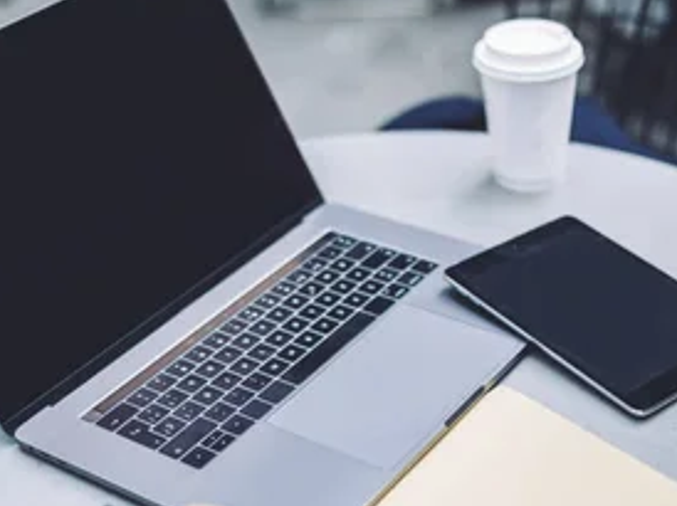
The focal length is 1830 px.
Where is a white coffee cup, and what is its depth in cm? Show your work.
Pixel: (529, 99)
Edges: (527, 20), (529, 191)
Size in the image = sqrt((529 - 527)^2 + (191 - 20)^2) = 171 px
Real size ≈ 13.0 cm
Depth = focal length * real size / size in the image = 1830 * 13.0 / 171 = 139.1 cm
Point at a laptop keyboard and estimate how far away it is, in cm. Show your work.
Pixel: (265, 351)
Edges: (132, 440), (401, 253)
Size in the image = sqrt((401 - 132)^2 + (440 - 253)^2) = 328 px
Real size ≈ 22.2 cm
Depth = focal length * real size / size in the image = 1830 * 22.2 / 328 = 123.9 cm
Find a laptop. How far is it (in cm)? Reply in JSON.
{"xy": [166, 262], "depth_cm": 127.8}
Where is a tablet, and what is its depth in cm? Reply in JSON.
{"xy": [606, 314], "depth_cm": 125.7}
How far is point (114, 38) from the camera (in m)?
1.253
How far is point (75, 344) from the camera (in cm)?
121.1
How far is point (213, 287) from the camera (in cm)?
130.3
